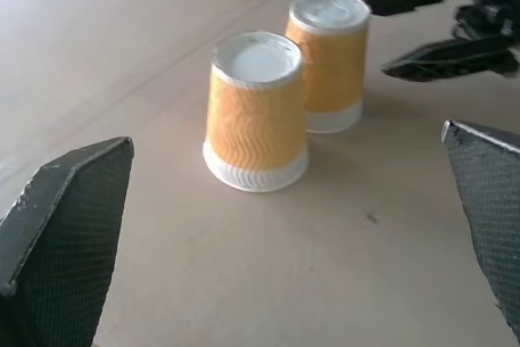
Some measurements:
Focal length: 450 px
Length of the cup at column 254, row 148? I need it in centimetres. Format: JSON
Answer:
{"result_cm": 10.4}
How far away does the cup at column 254, row 148 sit from the point where this was shot? I need it in centimetres. Format: JSON
Answer:
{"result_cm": 28.5}
15 centimetres of clearance, enough for the cup at column 254, row 148? Format: JSON
Answer:
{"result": true}
